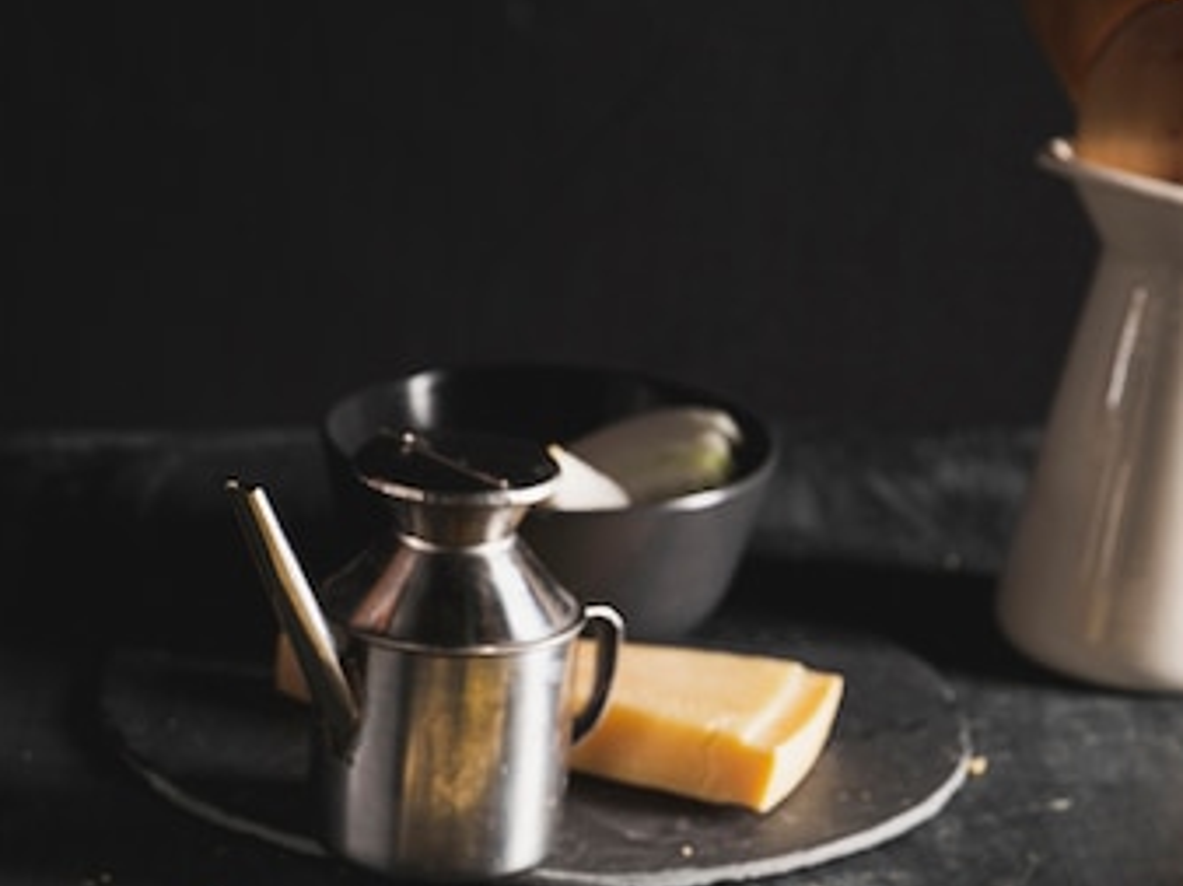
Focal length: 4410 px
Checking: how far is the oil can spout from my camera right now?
145 centimeters
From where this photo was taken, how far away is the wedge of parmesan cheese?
154 centimeters
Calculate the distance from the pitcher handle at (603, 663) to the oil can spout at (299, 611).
13 centimeters
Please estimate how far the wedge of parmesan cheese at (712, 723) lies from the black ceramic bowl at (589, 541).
9 centimeters
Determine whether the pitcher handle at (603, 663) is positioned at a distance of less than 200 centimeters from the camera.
yep
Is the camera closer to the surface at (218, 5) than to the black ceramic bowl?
nope
